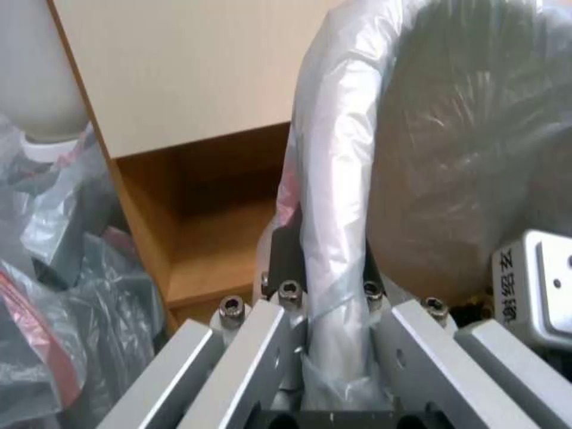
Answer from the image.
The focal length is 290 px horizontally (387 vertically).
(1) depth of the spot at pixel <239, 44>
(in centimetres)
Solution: 32 centimetres.
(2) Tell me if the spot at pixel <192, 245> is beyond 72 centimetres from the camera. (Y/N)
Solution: N.
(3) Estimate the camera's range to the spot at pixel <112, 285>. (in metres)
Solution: 0.40 metres.
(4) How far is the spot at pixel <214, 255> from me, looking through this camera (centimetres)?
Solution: 54 centimetres.
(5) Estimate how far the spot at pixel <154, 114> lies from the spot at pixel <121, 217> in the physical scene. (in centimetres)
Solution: 27 centimetres.
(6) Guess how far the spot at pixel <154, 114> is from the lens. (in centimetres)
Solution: 33 centimetres.
